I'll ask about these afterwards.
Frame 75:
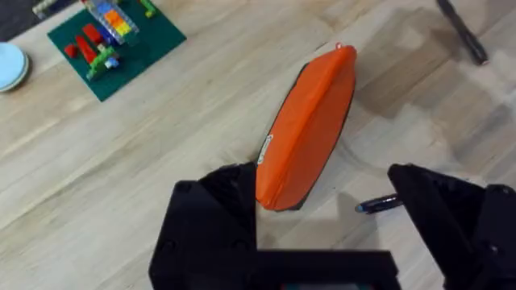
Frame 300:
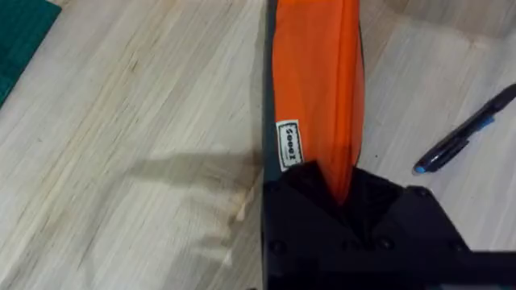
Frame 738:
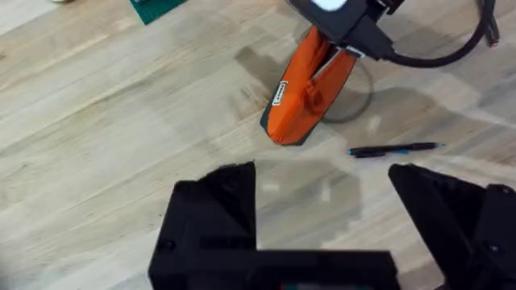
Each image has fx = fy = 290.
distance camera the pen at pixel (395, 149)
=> The pen at pixel (395, 149) sits about 17.7 inches away.
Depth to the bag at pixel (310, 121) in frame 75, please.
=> It's about 12.3 inches away.
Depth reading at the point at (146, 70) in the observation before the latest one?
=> It's roughly 10.4 inches from the lens.
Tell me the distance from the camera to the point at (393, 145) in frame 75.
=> The depth is 15.8 inches.
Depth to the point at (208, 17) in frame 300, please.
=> About 10.9 inches from the camera.
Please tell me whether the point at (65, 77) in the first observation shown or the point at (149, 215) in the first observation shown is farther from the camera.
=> The point at (65, 77) in the first observation shown, by depth.
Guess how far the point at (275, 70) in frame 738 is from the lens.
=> The camera is 18.7 inches from the point at (275, 70) in frame 738.
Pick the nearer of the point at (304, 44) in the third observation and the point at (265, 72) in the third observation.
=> Looks like the point at (304, 44) in the third observation.
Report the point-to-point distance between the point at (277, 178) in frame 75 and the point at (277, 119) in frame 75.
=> Approximately 3.4 inches.
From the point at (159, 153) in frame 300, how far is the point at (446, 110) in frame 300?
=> Best guess: 10.6 inches.
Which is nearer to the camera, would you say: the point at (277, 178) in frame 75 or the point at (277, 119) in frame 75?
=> The closer one is the point at (277, 178) in frame 75.
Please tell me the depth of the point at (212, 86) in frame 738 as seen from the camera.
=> Maybe 18.7 inches.
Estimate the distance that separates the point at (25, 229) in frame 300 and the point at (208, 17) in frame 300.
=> Around 9.5 inches, point to point.
